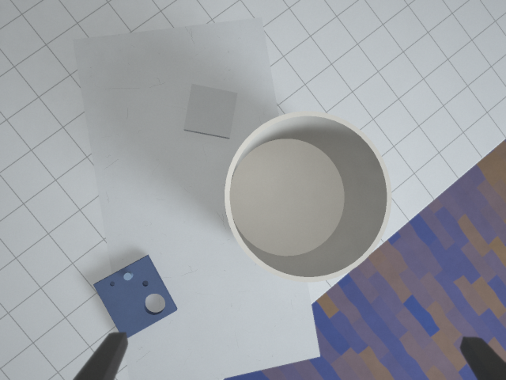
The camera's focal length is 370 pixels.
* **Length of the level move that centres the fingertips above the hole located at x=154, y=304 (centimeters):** 12
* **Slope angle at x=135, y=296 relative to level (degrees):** 0
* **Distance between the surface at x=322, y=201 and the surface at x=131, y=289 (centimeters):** 25
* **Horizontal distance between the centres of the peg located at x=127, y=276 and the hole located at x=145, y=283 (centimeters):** 2
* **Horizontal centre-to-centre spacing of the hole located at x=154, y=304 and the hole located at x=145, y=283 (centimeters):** 3
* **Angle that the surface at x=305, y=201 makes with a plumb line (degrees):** 90
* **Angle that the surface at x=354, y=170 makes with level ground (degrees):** 87
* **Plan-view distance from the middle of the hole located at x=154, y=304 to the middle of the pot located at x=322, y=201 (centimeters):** 20
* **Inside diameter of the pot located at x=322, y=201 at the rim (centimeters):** 15
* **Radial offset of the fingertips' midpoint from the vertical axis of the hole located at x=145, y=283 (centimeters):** 12
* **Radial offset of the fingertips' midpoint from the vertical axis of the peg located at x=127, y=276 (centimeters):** 13
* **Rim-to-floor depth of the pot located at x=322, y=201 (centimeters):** 10
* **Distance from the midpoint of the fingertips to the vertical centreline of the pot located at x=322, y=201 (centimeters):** 8
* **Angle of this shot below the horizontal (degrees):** 84
